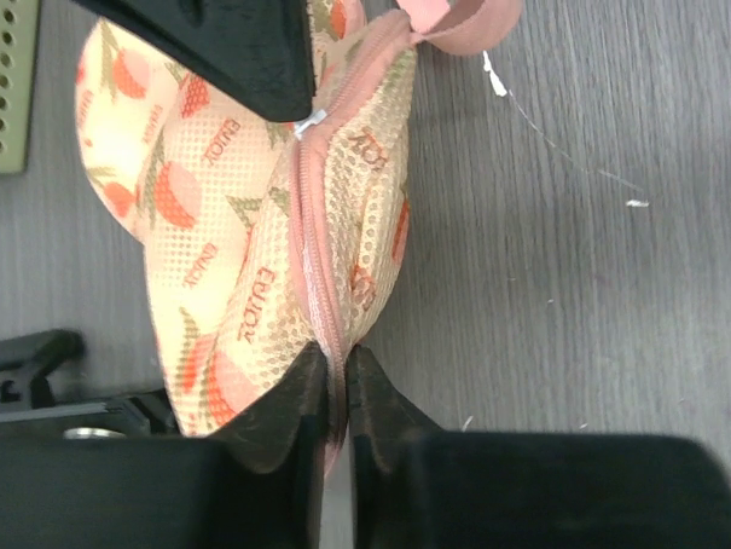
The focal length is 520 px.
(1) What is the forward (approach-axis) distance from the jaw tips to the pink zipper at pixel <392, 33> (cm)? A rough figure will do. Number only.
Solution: 8
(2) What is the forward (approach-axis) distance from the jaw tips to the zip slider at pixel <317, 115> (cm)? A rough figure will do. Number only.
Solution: 5
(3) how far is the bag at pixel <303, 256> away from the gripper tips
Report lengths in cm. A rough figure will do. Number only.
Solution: 3
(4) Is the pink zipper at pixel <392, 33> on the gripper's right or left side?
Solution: right
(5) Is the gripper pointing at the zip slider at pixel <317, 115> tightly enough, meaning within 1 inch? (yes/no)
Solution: no
